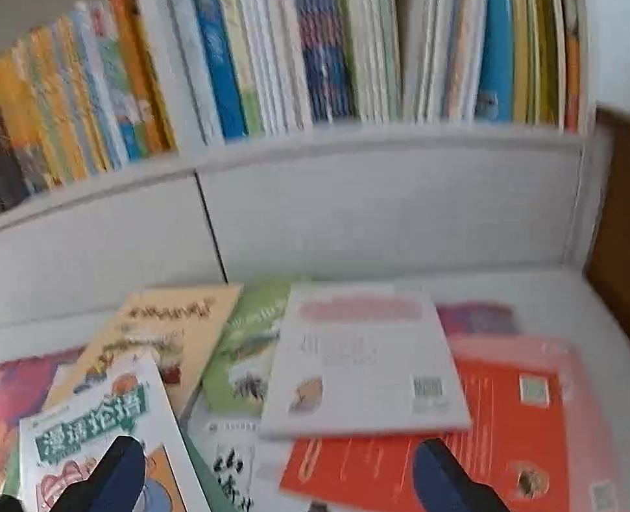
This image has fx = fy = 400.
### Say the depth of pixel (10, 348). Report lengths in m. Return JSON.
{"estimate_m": 0.468}

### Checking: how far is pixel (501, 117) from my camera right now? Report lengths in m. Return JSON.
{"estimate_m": 0.440}

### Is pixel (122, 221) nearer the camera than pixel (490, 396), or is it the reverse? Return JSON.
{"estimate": "pixel (490, 396)"}

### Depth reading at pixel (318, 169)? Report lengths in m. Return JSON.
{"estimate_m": 0.442}

